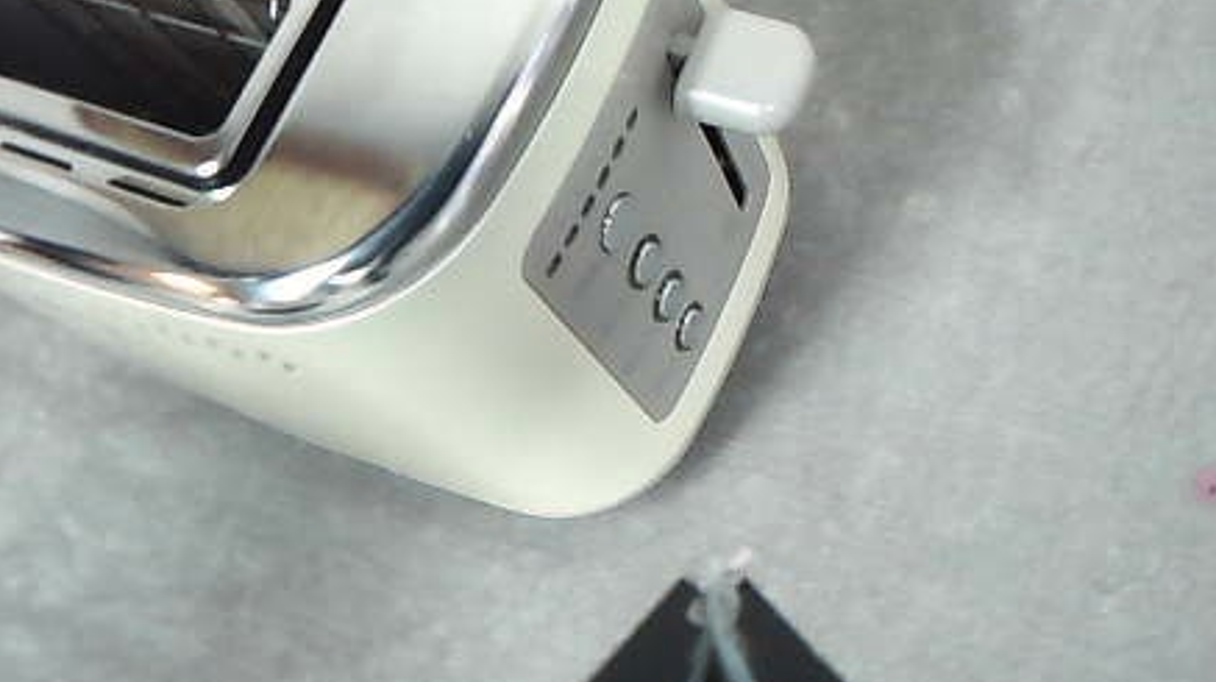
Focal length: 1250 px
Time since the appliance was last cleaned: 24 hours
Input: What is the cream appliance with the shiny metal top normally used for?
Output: It is normally used for toasting bread.
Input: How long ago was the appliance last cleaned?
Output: It was last cleaned 24 hours ago.
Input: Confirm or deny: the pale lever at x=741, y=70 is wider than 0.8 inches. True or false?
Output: true
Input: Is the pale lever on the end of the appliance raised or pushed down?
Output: The lever is raised, at the top of its slot.
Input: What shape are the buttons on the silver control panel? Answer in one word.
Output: Round
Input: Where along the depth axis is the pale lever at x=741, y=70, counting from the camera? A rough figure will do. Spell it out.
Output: eleven inches
